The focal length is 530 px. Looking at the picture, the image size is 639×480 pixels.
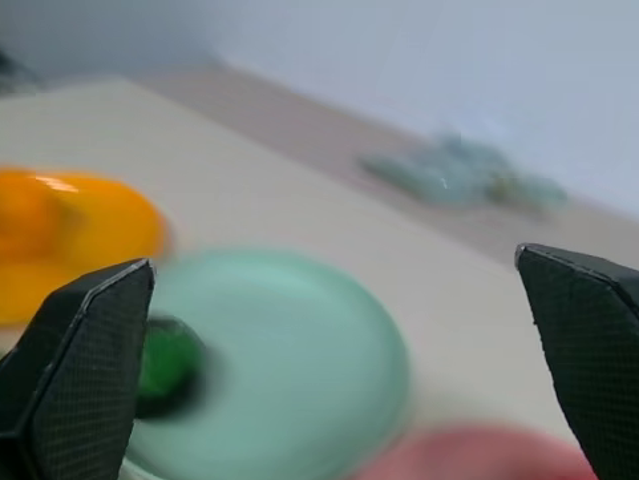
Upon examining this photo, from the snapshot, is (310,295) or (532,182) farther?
(532,182)

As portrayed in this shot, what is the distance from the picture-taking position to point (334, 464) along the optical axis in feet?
0.846

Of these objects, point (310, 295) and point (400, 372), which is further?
point (310, 295)

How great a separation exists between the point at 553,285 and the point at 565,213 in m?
0.511

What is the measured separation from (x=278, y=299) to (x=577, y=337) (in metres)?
0.299

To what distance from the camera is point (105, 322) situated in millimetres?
75

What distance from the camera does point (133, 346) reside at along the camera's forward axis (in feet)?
0.283

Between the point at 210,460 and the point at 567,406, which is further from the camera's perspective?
the point at 210,460

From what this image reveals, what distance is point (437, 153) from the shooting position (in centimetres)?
61.8

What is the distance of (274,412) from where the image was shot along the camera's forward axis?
0.294 meters

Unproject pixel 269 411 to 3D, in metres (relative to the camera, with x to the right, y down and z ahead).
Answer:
(-0.029, 0.097, 0.294)

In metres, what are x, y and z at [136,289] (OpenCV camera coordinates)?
(-0.032, 0.009, 0.089)

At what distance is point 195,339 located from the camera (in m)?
0.275

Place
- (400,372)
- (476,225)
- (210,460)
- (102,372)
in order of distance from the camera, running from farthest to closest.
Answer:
(476,225) → (400,372) → (210,460) → (102,372)

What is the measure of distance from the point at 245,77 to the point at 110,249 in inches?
20.54

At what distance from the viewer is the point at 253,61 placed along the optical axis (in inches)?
31.98

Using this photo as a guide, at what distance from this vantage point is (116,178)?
0.506 metres

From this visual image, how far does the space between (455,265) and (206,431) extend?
25.7 centimetres

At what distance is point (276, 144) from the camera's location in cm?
63.3

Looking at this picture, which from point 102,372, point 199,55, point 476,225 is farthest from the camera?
point 199,55

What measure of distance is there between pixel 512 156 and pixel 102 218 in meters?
0.444

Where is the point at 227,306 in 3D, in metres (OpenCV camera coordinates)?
(-0.064, 0.046, 0.364)

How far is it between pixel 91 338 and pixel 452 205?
50.0 centimetres
